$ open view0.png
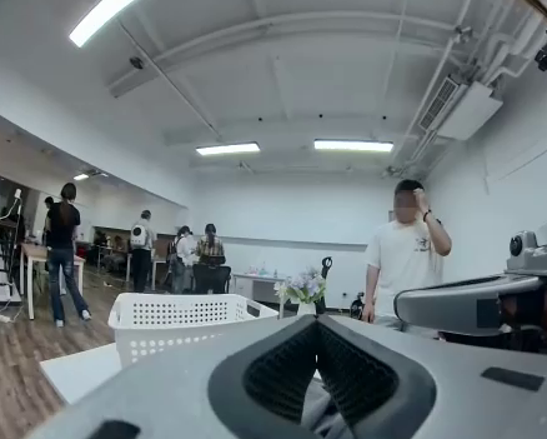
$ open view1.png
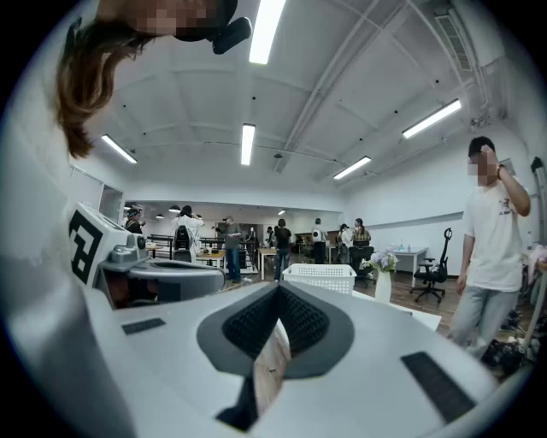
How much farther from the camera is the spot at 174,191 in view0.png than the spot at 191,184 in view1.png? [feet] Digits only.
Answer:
3
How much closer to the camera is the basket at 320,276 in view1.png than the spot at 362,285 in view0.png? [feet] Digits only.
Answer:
10
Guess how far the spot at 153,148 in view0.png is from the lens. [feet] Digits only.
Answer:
12
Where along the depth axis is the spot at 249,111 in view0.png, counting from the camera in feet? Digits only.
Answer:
10
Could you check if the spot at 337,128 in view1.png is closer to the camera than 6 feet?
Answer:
no
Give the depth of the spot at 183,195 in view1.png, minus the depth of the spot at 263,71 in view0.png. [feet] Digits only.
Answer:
4
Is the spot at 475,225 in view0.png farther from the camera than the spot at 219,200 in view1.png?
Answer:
no
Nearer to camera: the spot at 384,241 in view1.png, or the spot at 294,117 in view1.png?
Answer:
spot at 294,117 in view1.png
